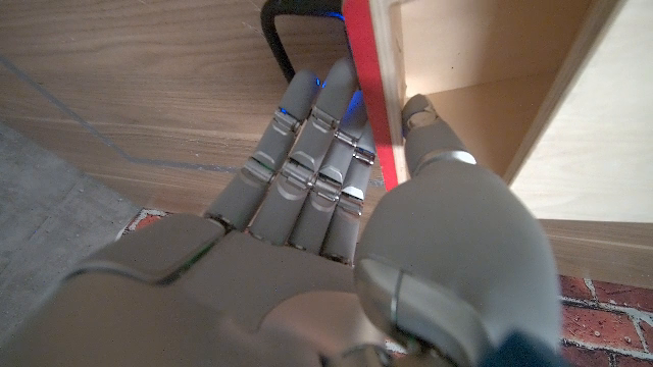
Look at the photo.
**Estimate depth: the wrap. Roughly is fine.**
not in this picture

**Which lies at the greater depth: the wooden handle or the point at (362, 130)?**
no wooden handle visible

